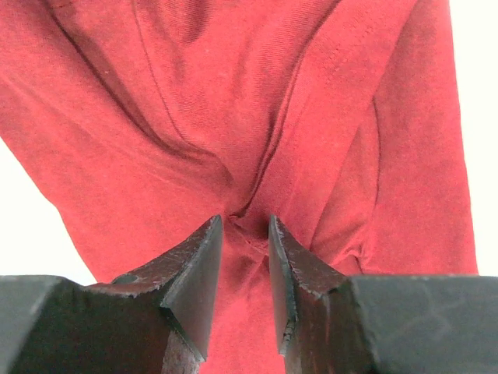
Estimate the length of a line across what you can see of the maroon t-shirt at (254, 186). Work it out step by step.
Real size ≈ 25.1 cm
Endpoints: (38, 186), (467, 186)
Apparent size = 467 − 38 = 429 px
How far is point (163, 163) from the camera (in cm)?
16.2
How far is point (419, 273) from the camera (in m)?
0.210
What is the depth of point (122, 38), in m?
0.143
